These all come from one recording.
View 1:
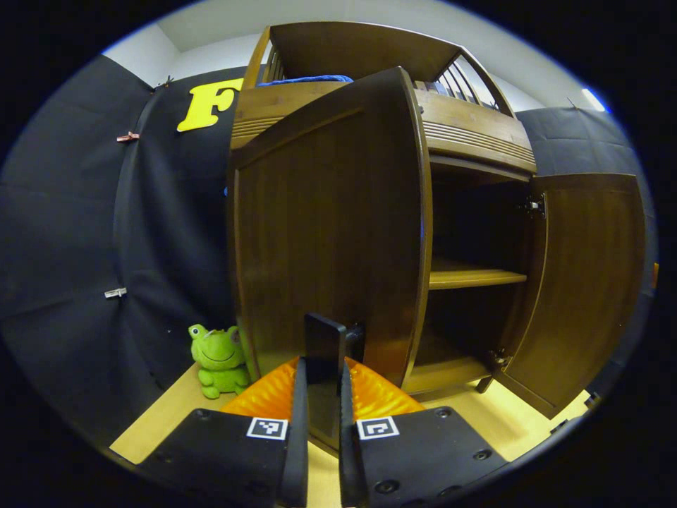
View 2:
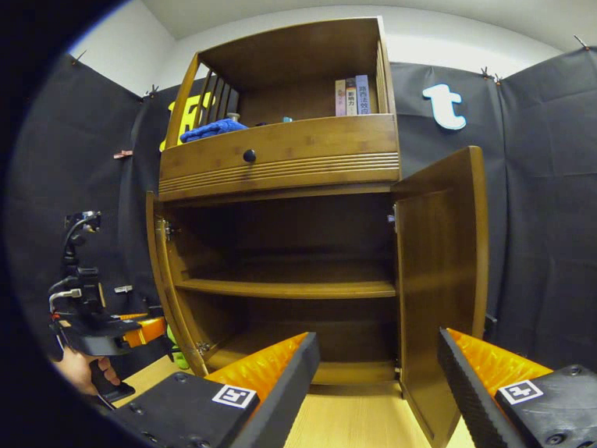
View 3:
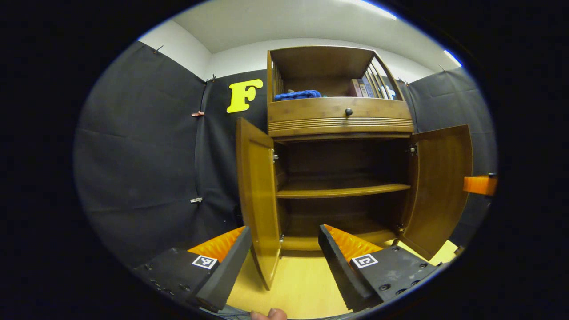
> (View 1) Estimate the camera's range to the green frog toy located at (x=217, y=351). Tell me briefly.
Close to 42.4 cm.
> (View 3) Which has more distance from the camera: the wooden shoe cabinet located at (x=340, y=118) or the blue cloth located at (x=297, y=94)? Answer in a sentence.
The blue cloth, it's more distant.
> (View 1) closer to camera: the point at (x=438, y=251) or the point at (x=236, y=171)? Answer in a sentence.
The point at (x=236, y=171) is nearer the lens.
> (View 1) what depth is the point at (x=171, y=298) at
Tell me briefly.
Around 70.2 cm.
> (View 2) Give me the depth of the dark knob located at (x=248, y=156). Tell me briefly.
47.1 cm or so.
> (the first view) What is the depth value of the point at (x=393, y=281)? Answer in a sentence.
It's 14.4 cm away.
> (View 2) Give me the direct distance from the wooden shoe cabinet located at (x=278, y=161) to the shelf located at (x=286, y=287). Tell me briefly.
Somewhere around 30.1 cm.
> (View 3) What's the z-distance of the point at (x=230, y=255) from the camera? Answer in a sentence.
The camera is 8.1 cm from the point at (x=230, y=255).
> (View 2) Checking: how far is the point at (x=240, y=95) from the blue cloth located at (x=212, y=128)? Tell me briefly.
Somewhere around 46.5 cm.
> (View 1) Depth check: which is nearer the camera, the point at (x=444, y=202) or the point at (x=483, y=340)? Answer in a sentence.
The point at (x=483, y=340) is in front.
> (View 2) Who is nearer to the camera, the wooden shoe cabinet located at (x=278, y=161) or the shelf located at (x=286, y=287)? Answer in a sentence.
That's the wooden shoe cabinet.
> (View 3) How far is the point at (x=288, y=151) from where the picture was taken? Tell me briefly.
84.3 cm from the camera.
